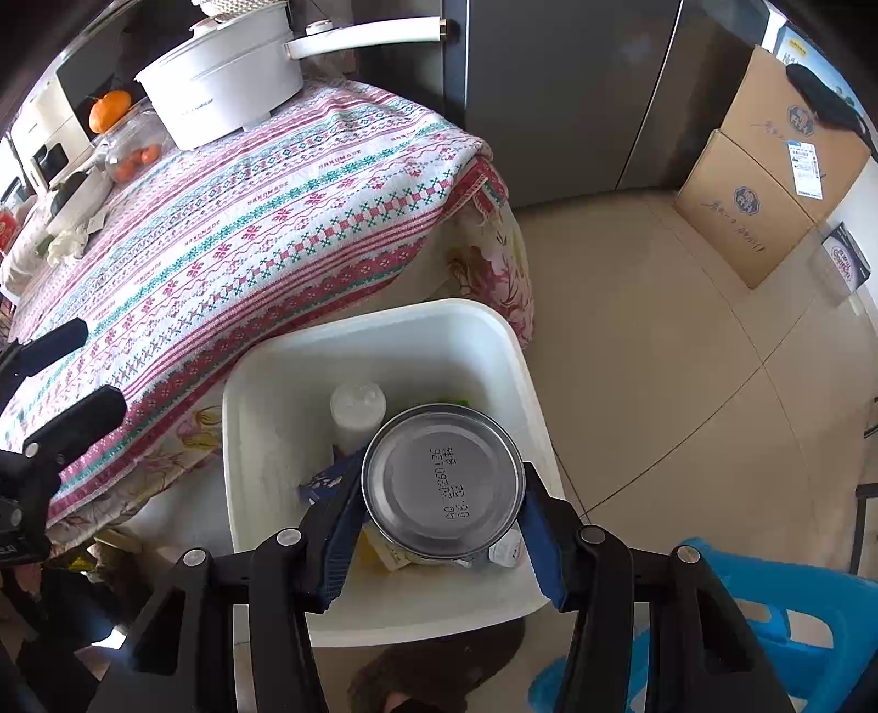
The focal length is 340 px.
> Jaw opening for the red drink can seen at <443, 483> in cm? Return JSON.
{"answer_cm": 5.1}
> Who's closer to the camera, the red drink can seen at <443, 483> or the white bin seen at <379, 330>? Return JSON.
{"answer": "red drink can"}
